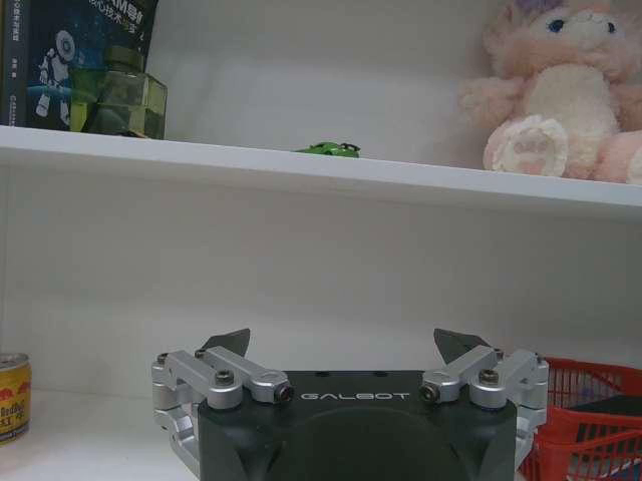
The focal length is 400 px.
In camera coordinates, point column 555, row 20 has a depth of 0.464 m.
In camera coordinates, the plush toy seen at column 557, row 90 has a depth of 0.447 m.
In camera coordinates, point column 449, row 247 has a depth of 0.577 m.
